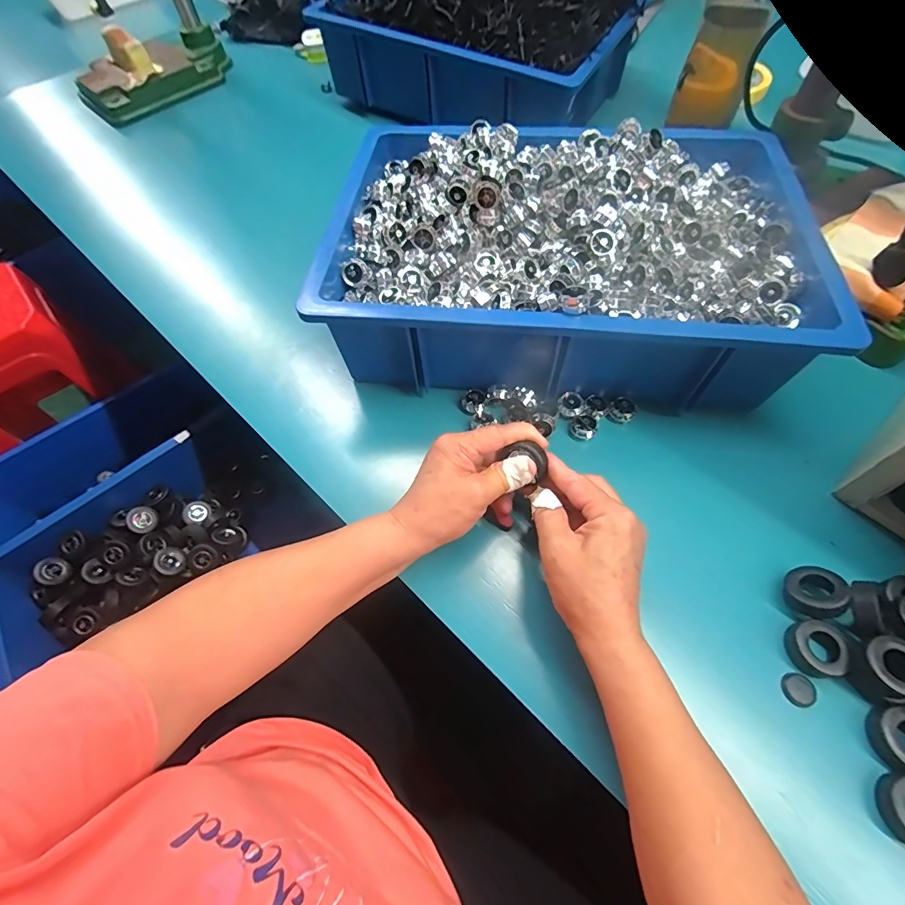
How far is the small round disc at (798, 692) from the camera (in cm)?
31.0
